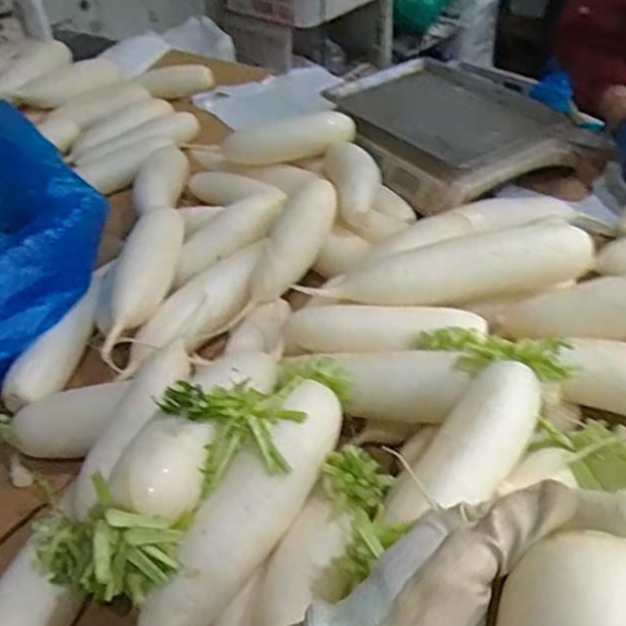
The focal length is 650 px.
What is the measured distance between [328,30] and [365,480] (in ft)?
7.119

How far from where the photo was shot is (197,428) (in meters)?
0.535

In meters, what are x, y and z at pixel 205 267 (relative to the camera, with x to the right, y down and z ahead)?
(-0.141, -0.059, 0.855)

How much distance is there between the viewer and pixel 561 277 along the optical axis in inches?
29.12

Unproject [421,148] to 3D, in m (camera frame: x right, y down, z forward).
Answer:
(0.167, -0.254, 1.003)

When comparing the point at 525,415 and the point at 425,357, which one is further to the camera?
the point at 425,357

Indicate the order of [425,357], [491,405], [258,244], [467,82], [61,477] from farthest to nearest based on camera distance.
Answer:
[467,82]
[258,244]
[61,477]
[425,357]
[491,405]

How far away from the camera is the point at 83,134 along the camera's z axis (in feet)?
4.235

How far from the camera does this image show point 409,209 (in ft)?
3.211

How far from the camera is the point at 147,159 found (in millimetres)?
1101

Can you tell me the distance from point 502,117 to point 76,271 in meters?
0.677

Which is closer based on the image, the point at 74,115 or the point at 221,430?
the point at 221,430

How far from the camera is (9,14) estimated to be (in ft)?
5.716

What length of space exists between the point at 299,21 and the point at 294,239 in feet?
5.381

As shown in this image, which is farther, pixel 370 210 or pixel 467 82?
pixel 467 82

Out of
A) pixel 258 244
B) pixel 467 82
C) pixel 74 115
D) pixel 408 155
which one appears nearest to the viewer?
pixel 258 244

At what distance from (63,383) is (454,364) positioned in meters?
0.473

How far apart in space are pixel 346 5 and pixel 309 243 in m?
1.816

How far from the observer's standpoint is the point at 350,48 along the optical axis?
2.586 metres

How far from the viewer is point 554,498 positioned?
28.1 cm

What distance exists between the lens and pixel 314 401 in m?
0.573

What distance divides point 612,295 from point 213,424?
41.6 centimetres

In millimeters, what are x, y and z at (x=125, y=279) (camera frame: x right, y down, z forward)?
(-226, -40, 783)
